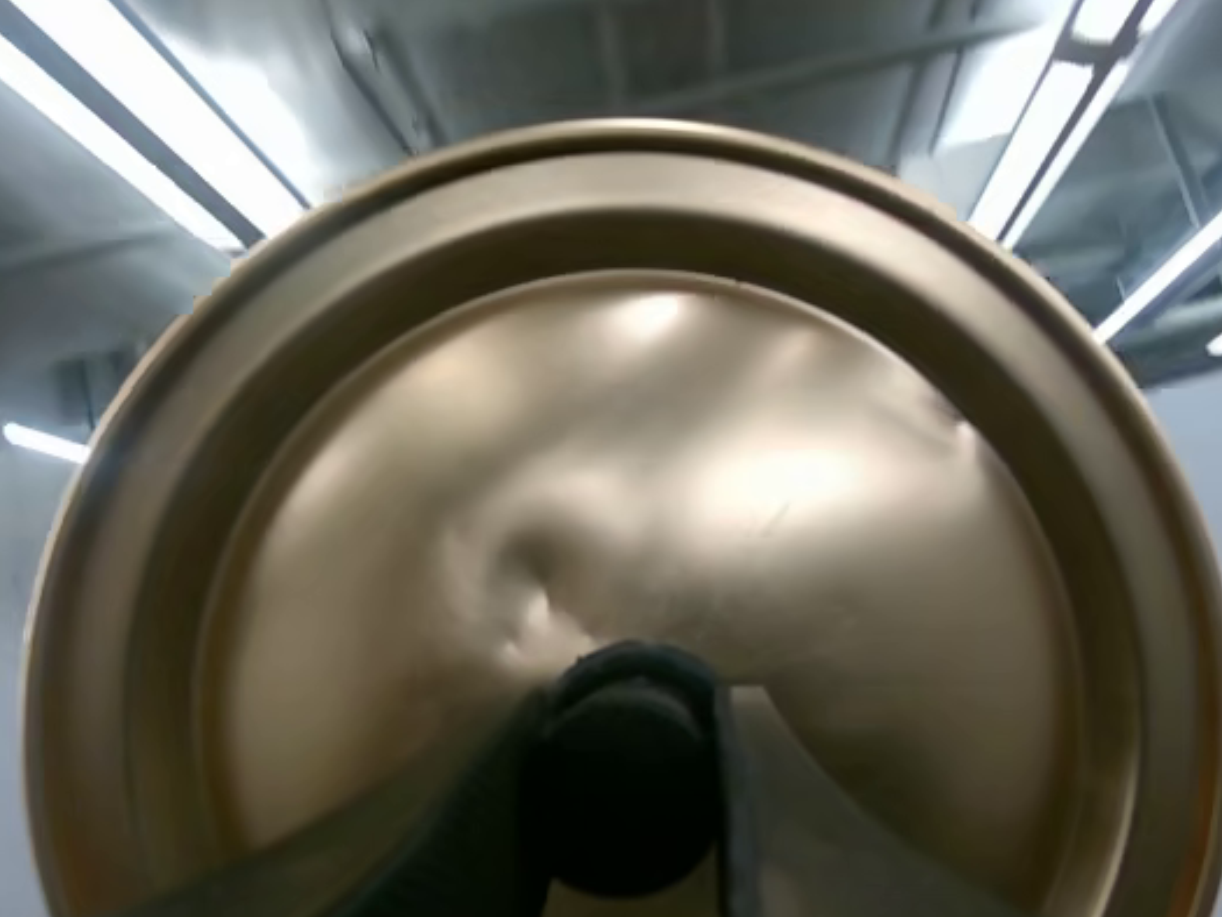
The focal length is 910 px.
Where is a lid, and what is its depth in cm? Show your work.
Location: (587, 385)
Endpoints: (70, 497), (1218, 594)
Size in pixels = sqrt((1218 - 70)^2 + (594 - 497)^2) = 1152 px
Actual size ≈ 17.4 cm
Depth = focal length * actual size / size in pixels = 910 * 17.4 / 1152 = 13.7 cm
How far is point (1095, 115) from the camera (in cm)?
205.1
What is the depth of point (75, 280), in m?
2.147
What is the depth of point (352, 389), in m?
0.147
